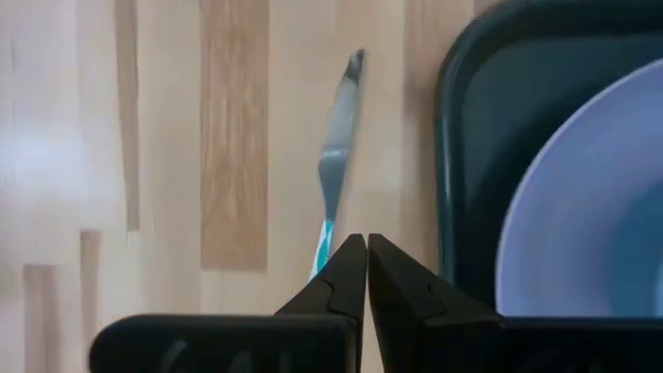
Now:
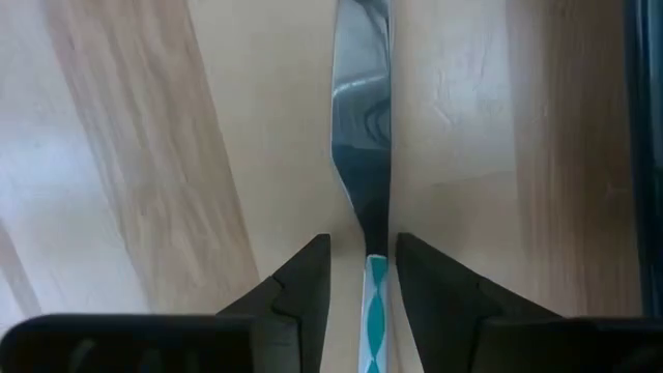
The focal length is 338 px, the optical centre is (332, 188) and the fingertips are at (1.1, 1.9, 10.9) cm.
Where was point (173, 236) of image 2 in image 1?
[228, 195]
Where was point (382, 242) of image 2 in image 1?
[333, 213]
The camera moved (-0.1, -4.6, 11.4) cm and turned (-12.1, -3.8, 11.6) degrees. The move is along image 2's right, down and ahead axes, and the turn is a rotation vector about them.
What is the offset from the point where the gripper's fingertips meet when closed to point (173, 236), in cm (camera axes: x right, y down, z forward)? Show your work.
Same point in image 1: (228, 195)
Lens distortion: small
Without the rotation = (228, 195) rotated by (12.1, 3.8, -11.6) degrees = (247, 142)
Shift in y = 142 - 236 = -94 px
Pixels from centre = 142 - 188 = -46 px
Depth = (focal length * move down - pixels from centre * move ahead) / shift = (338 * (-4.6) - (-46) * 11.4) / (-94) = (-1554.8 - (-524.4)) / (-94) = -1030.4 / (-94) = 11.0 cm
Right of the camera = (x - centre x) * depth / focal length = (173 - 332) * 11.0 / 338 = -5.2 cm
Down from the camera = (y - centre y) * depth / focal length = (236 - 188) * 11.0 / 338 = 1.6 cm
Offset = (right, down, depth) - fingertips = (-5.2, 1.6, 11.0) - (1.1, 1.9, 10.9) = (-6.3, -0.3, 0.1) cm
If I closed now, would that point be between the fingertips? no
